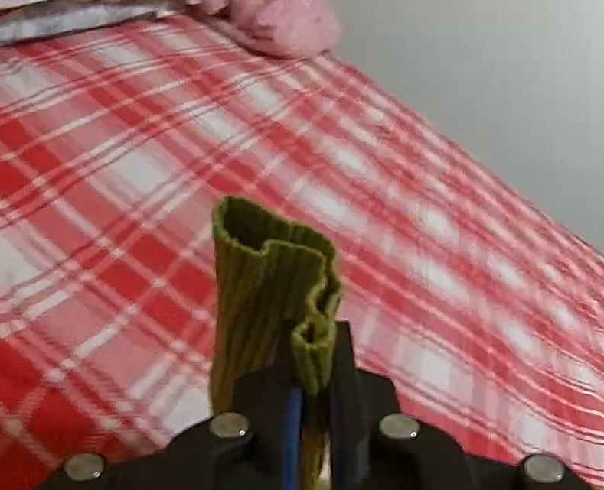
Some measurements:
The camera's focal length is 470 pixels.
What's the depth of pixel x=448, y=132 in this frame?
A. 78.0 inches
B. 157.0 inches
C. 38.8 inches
A
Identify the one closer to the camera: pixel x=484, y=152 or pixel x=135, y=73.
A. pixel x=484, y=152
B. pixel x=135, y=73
B
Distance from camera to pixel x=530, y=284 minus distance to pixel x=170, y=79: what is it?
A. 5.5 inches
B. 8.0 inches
B
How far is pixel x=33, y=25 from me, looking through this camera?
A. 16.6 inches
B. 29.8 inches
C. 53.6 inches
A
